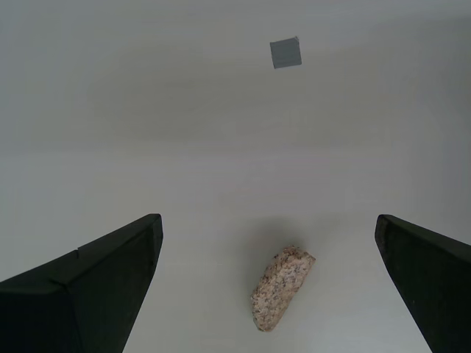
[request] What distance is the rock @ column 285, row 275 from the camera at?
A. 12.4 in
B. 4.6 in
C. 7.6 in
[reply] C
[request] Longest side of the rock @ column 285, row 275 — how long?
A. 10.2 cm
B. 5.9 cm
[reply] B
